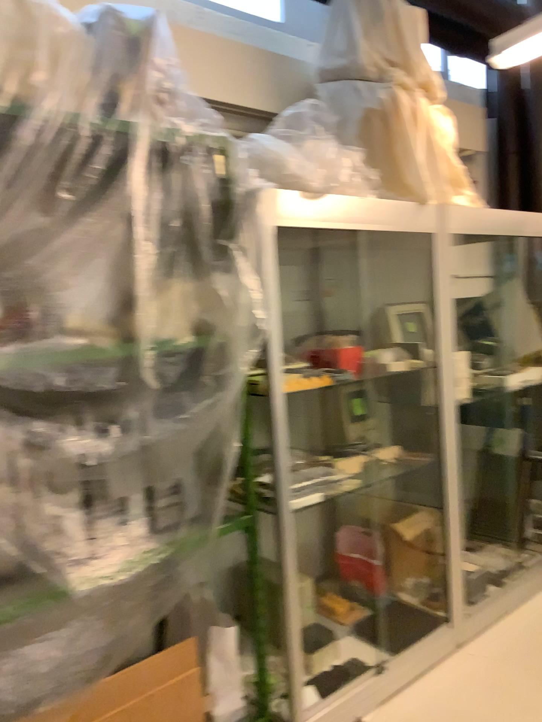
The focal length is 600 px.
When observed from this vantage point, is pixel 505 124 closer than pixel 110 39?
No

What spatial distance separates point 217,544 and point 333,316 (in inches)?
62.8

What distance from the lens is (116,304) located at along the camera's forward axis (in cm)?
177

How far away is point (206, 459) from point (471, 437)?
2.21 metres

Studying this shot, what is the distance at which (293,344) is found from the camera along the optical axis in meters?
2.89

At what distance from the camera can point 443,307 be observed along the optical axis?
2832 millimetres

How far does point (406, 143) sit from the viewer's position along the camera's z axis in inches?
107

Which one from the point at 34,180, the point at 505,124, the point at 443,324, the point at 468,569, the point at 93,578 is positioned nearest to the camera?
the point at 34,180

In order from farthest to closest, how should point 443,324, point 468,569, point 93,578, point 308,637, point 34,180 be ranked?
1. point 468,569
2. point 443,324
3. point 308,637
4. point 93,578
5. point 34,180

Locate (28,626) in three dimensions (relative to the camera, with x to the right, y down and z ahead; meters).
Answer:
(-0.64, 0.72, 1.59)

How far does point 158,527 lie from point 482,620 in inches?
69.5

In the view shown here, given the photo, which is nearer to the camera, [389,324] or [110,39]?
[110,39]

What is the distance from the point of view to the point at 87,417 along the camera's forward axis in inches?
67.3

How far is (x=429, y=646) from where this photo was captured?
8.63ft

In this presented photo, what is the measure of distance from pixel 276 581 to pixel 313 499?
71cm

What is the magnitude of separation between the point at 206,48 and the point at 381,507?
246cm

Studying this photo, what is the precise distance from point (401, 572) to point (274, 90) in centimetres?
242

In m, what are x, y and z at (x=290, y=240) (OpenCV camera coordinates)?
(0.10, -0.56, 2.95)

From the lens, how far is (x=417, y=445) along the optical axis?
143 inches

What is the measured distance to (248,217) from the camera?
197 cm

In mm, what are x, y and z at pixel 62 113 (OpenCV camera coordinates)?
(-579, -671, 1680)

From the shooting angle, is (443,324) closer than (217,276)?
No

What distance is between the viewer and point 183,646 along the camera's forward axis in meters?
1.97
